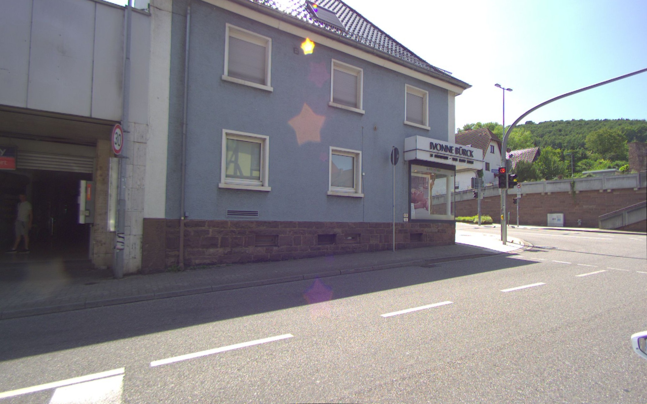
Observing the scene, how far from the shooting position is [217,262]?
8420 mm

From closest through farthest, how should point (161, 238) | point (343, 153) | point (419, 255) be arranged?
point (161, 238) < point (419, 255) < point (343, 153)

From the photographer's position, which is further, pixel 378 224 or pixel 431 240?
pixel 431 240

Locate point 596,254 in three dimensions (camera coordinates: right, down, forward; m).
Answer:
(8.91, 1.58, 10.91)

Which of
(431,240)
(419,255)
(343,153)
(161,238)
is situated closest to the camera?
(161,238)

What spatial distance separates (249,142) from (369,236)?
16.1ft

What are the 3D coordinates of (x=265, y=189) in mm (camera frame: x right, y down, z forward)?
(-1687, -400, 9197)

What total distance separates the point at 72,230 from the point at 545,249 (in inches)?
1119

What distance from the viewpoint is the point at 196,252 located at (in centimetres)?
814

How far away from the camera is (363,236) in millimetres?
11118

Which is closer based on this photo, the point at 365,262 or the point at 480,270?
the point at 480,270

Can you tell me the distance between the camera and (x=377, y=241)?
11.4 metres

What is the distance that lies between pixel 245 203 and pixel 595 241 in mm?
15876

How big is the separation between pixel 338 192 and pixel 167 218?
196 inches

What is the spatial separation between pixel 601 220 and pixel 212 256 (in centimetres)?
3484

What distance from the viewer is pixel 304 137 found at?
9947 mm

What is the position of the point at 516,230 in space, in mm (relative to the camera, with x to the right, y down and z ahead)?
(13295, 1725, 23129)

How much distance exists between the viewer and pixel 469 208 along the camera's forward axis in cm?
4342

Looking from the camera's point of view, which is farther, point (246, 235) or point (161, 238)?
point (246, 235)

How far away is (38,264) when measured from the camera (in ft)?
25.1

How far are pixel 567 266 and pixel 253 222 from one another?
844 centimetres

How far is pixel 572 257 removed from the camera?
1026 cm

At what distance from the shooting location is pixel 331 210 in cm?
1040
